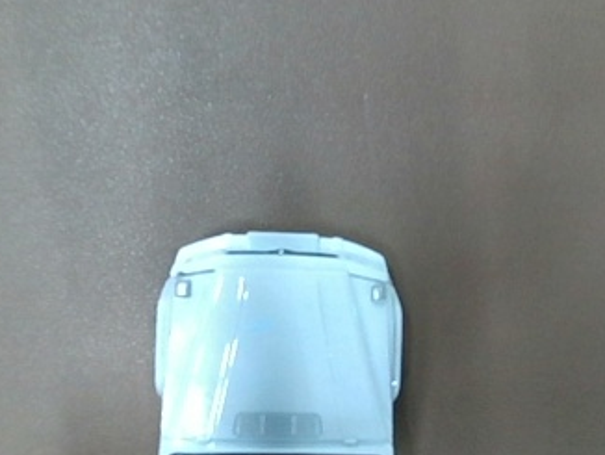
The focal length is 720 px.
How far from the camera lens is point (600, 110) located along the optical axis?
172 millimetres

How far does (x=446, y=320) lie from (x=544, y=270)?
27 millimetres

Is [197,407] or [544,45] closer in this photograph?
[197,407]

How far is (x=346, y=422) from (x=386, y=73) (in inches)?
3.25

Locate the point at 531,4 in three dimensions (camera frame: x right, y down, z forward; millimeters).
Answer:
(54, -53, 171)

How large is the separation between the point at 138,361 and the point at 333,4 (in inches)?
3.78

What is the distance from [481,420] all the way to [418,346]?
24 mm

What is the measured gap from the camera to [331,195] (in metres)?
0.171

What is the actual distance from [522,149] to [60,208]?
0.363 feet

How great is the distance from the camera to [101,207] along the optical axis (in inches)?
6.72

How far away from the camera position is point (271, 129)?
171 mm

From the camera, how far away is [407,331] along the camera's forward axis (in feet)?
0.571

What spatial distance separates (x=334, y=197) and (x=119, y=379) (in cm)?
6.7

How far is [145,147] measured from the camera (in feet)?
0.560

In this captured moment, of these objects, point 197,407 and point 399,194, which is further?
point 399,194

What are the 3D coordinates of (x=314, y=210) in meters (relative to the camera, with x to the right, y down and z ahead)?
(0.003, -0.004, 0.171)

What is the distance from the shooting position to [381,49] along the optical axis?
0.561ft

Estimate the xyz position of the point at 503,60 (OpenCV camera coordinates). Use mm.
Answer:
(48, -40, 171)

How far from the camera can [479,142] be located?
17.2 centimetres

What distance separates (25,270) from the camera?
0.171m

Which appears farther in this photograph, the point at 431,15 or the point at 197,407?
the point at 431,15
